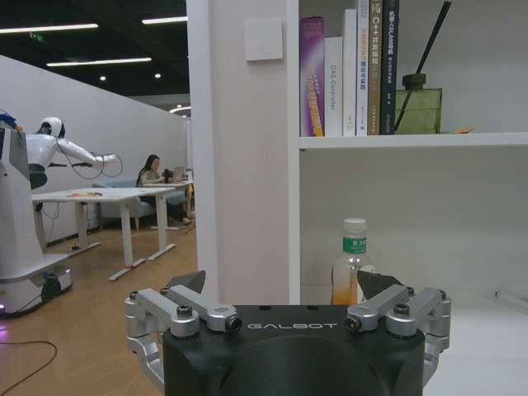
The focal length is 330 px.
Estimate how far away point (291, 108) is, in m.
0.52
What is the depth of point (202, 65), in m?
0.76
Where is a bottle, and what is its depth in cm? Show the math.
Position in the image: (347, 293)
Endpoints: (335, 261), (370, 261)
Span in the image = 370 - 335 = 35 px
Physical span ~ 6.0 cm
Depth = focal length * physical span / span in the image = 330 * 6.0 / 35 = 56.6 cm
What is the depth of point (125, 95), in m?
6.64
